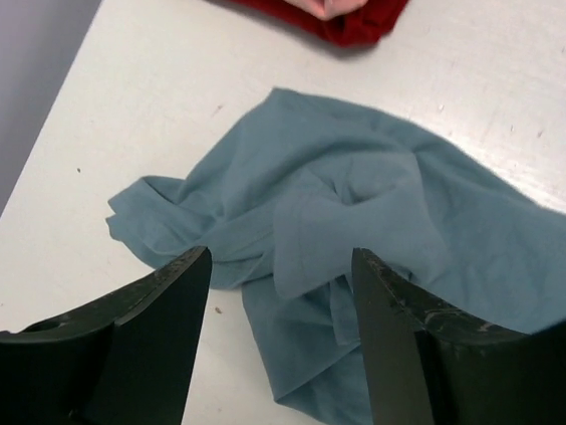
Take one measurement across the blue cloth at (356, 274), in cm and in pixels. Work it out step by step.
True size ≈ 22.4 cm
Edge pixels: (286, 404), (432, 134)
Size in pixels = √((432 − 286)² + (404 − 134)²) = 307 px
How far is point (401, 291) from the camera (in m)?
0.098
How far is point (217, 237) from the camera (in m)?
0.296
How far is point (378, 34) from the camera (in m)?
0.292
